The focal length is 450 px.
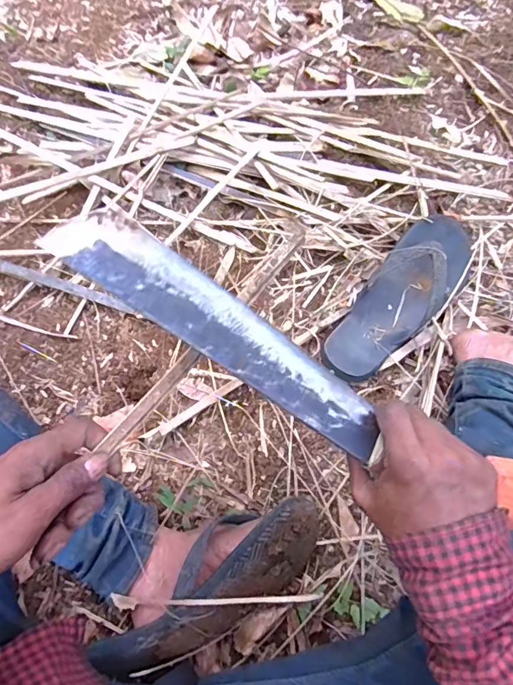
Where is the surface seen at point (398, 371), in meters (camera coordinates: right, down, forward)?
(0.194, 0.040, 0.621)

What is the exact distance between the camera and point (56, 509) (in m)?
0.265

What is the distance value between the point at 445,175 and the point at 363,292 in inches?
12.11

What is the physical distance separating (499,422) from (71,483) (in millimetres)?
448

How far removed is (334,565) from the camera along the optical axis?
1.744ft

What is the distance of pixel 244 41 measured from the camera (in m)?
0.935

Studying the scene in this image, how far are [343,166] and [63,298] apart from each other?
47.4 centimetres

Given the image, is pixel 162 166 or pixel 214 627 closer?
pixel 214 627

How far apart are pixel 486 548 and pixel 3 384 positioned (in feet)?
1.922

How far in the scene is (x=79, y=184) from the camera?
2.332ft

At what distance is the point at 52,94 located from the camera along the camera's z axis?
80.0cm

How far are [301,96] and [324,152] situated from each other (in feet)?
0.770

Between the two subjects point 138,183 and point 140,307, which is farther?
point 138,183

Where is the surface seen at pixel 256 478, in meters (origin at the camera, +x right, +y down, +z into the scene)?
(0.000, 0.166, 0.556)

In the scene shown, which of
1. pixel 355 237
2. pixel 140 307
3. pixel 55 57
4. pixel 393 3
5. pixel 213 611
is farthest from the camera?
pixel 393 3

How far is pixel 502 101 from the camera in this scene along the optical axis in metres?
0.834

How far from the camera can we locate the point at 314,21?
96.3cm

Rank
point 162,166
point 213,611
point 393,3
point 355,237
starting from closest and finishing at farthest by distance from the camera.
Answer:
1. point 213,611
2. point 355,237
3. point 162,166
4. point 393,3

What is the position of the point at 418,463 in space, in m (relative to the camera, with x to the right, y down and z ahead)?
(0.097, 0.073, 0.273)

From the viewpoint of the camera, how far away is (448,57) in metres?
0.882

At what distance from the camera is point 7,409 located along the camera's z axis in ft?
1.628

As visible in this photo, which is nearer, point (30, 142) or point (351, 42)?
point (30, 142)

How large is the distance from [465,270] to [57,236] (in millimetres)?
548
